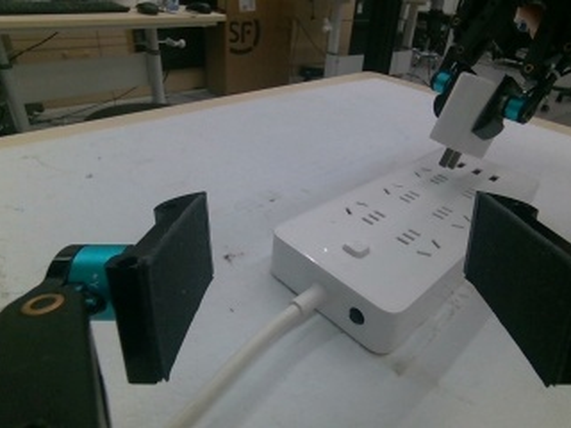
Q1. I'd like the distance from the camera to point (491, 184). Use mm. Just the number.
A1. 286

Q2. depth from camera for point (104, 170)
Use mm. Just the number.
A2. 330

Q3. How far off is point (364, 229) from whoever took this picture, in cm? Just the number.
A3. 23

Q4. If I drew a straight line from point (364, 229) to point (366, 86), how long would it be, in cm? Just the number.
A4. 46

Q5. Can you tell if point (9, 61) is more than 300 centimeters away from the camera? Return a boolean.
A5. False

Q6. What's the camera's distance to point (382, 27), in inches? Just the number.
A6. 56

